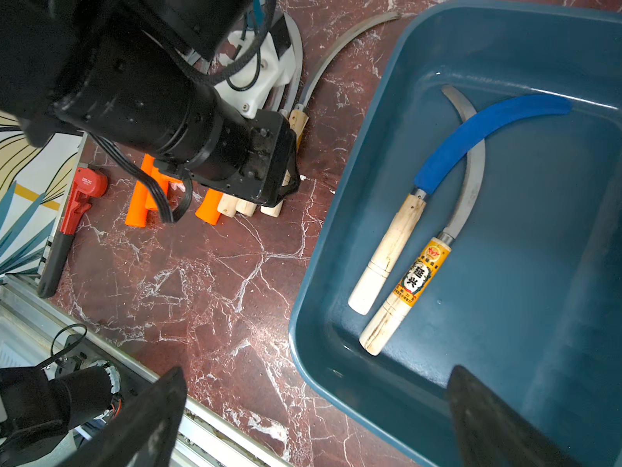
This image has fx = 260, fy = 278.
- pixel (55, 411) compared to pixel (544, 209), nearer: Pixel (544, 209).
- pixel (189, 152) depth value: 17 cm.
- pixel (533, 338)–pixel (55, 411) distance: 51 cm.
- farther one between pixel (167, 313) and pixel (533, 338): Pixel (167, 313).
